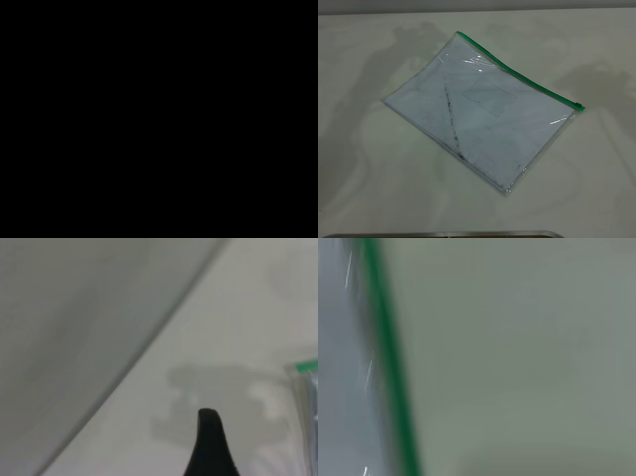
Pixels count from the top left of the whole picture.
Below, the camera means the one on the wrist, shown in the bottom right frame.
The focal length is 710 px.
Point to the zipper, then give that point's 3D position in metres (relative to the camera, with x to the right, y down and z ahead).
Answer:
(398, 391), at (-0.045, 0.019, 0.407)

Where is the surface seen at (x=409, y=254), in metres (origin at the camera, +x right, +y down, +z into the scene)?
(-0.039, -0.059, 0.418)

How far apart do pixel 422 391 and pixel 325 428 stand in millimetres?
58

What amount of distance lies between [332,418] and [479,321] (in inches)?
3.94

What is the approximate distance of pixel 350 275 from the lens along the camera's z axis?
0.413 metres

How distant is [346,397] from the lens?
1.323 feet

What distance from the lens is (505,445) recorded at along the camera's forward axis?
407 mm

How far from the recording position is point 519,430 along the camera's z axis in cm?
40.9

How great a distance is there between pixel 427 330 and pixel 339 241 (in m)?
0.070

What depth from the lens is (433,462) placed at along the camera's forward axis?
40.2 cm

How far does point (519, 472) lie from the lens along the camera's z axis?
0.406 m

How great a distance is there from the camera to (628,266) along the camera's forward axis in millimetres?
429

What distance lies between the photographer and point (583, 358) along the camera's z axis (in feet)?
1.374

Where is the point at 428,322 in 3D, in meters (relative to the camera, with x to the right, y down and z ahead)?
(-0.028, -0.020, 0.414)

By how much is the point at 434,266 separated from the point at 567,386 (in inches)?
4.08
